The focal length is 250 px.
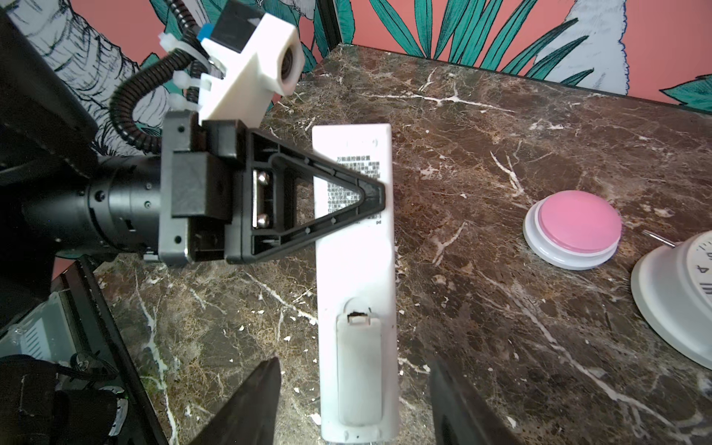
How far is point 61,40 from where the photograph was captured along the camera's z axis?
0.350 m

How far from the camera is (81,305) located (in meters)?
0.419

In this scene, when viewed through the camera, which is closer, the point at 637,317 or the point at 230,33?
the point at 230,33

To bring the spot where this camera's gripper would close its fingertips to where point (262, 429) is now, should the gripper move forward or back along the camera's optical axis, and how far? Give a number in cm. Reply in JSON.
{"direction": "back", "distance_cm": 1.7}

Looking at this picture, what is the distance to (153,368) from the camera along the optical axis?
33.4cm

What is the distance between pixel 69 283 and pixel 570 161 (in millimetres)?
833

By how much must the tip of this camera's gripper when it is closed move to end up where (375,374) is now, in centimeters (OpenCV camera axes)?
(1.2, 1.7, 3.2)

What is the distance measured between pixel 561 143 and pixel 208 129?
0.436m

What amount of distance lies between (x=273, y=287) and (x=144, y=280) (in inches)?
9.51

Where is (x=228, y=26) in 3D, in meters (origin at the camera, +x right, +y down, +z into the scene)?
(-0.075, -0.115, 0.150)

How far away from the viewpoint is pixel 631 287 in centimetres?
24.9

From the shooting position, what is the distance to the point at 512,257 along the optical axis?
296mm

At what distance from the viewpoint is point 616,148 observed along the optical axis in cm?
33.0

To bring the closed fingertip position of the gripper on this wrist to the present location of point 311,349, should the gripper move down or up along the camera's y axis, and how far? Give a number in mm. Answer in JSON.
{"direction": "down", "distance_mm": 83}

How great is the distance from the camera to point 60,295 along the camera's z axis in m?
0.439

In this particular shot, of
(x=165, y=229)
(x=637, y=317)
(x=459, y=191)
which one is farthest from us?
(x=459, y=191)

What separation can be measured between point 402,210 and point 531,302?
0.595ft

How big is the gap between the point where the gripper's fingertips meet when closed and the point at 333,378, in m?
0.041

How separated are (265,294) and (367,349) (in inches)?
10.15

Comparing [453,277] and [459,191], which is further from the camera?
[459,191]

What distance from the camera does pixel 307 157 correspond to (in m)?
0.136

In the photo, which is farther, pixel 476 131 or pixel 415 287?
pixel 476 131

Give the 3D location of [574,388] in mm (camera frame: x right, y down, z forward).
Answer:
(204, 136, 229)

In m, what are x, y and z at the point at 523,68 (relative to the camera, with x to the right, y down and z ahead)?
(0.308, -0.277, 0.452)

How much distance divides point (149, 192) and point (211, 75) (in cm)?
7.7

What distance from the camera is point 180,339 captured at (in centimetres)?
34.6

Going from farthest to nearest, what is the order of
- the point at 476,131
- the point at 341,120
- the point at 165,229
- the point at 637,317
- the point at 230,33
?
the point at 341,120 → the point at 476,131 → the point at 637,317 → the point at 230,33 → the point at 165,229
